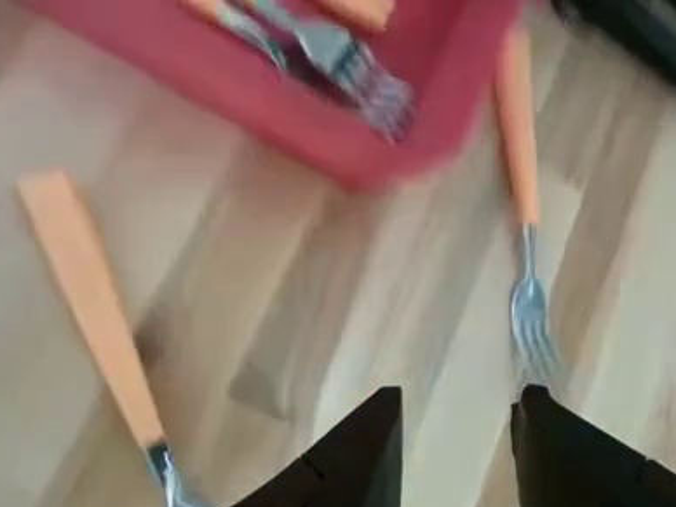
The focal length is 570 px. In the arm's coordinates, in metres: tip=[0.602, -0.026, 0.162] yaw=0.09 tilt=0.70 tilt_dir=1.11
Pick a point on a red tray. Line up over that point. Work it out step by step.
Red tray: at (438, 44)
Spot straight below the gripper: (283, 428)
Offset right in the image ≈ 0.067 m
Offset up in the image ≈ 0.200 m
Image right, in the arm's axes = (cos(yaw), sin(yaw)) = (cos(0.09), sin(0.09)) = (0.996, 0.090)
Image up, in the arm's axes = (-sin(yaw), cos(yaw)) = (-0.090, 0.996)
Move = offset right * image right + offset up * image up = 0.067 * (0.996, 0.090) + 0.200 * (-0.090, 0.996) = (0.049, 0.205) m
New position = tip + move = (0.602, -0.026) + (0.049, 0.205) = (0.651, 0.179) m
Length of the move = sqrt(0.049^2 + 0.205^2) = 0.211 m
Lined up before the move (within 0.02 m)? 0.211 >= 0.02, so no
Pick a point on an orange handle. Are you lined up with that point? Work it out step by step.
Orange handle: at (67, 232)
Spot straight below the gripper: (283, 428)
Offset right in the image ≈ -0.090 m
Offset up in the image ≈ 0.072 m
Image right, in the arm's axes = (cos(yaw), sin(yaw)) = (cos(0.09), sin(0.09)) = (0.996, 0.090)
Image up, in the arm's axes = (-sin(yaw), cos(yaw)) = (-0.090, 0.996)
Move = offset right * image right + offset up * image up = -0.090 * (0.996, 0.090) + 0.072 * (-0.090, 0.996) = (-0.096, 0.064) m
New position = tip + move = (0.602, -0.026) + (-0.096, 0.064) = (0.506, 0.038) m
Length of the move = sqrt((-0.096)^2 + 0.064^2) = 0.115 m
Lined up (within 0.02 m)? 0.115 >= 0.02, so no
